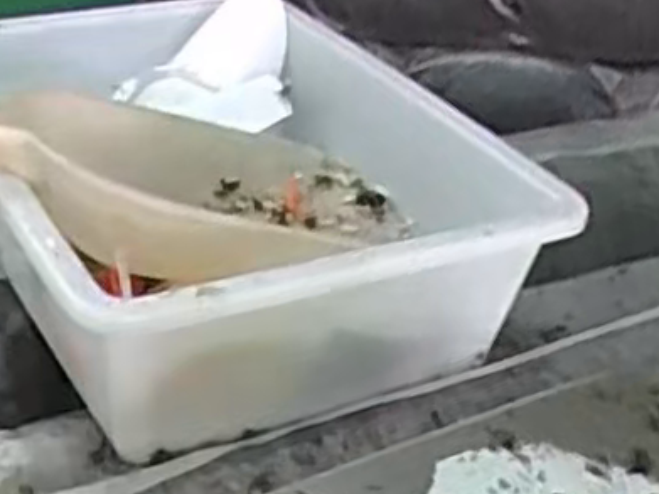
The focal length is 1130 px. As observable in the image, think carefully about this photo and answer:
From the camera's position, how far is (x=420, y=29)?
1205mm

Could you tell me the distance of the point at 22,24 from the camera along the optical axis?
75.5 cm

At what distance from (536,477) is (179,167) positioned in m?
0.360

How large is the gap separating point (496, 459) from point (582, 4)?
90.4 cm

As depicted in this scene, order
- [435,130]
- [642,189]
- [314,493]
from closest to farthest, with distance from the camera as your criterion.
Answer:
[314,493] → [435,130] → [642,189]

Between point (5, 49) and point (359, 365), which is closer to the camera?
point (359, 365)

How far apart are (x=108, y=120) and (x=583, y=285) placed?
331mm

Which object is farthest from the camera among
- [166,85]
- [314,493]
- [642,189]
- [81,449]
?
[642,189]

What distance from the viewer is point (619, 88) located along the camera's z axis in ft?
4.106

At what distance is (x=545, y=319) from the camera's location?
2.335 feet

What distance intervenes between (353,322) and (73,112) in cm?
21.4

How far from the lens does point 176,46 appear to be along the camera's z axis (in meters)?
0.818

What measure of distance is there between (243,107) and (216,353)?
0.303 metres

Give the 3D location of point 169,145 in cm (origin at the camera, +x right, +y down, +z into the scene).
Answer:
(-9.9, -6.3, 69.5)

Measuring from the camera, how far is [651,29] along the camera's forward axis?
1222 mm

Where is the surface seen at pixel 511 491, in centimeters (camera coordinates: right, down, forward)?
(6.5, 8.8, 40.6)

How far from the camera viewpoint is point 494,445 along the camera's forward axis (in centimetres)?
42.4

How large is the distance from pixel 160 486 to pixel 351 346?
119 mm

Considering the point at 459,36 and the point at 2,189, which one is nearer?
the point at 2,189

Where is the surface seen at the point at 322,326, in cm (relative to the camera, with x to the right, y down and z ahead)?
(-0.3, 3.8, 54.1)

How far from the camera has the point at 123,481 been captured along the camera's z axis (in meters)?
0.528

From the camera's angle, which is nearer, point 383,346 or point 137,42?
point 383,346

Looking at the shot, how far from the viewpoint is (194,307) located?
479mm
